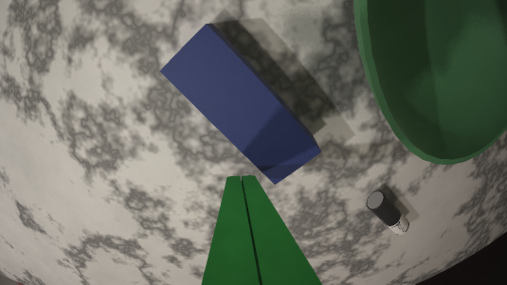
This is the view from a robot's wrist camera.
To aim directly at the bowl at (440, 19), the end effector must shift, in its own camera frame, up.
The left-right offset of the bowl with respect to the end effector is 114 millimeters to the right.
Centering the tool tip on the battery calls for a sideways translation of 102 millimeters to the right.
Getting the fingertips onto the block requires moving 1 millimeter to the left, 36 millimeters up and 4 millimeters forward.
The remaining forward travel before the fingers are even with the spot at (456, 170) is 7 millimeters.
